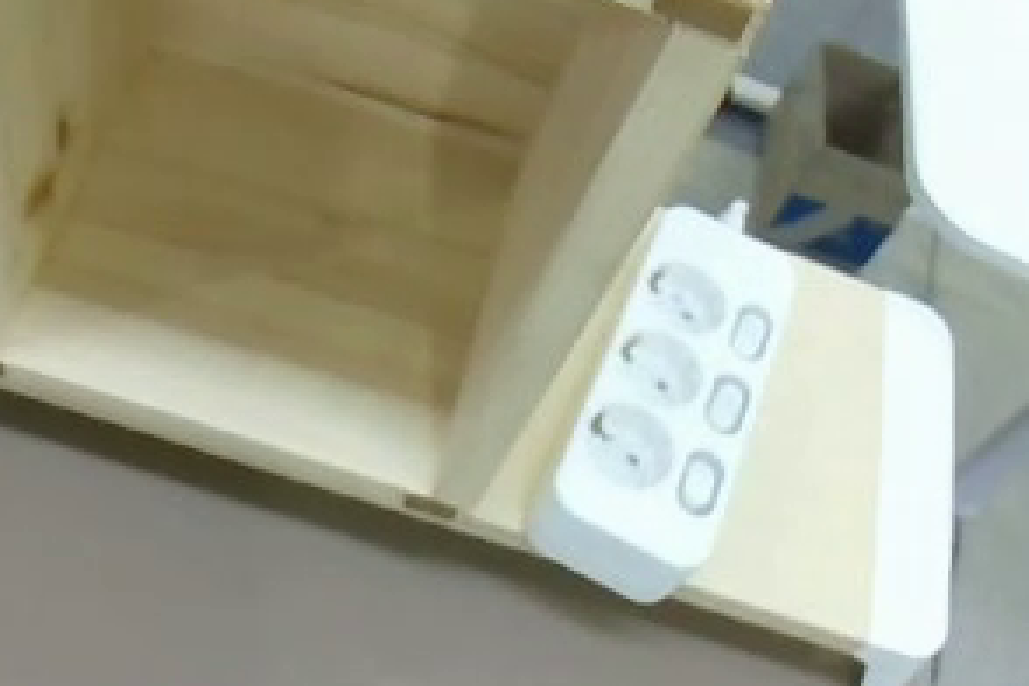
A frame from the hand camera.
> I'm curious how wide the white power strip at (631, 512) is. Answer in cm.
Approximately 7 cm.
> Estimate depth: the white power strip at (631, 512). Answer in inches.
Approximately 19 in.
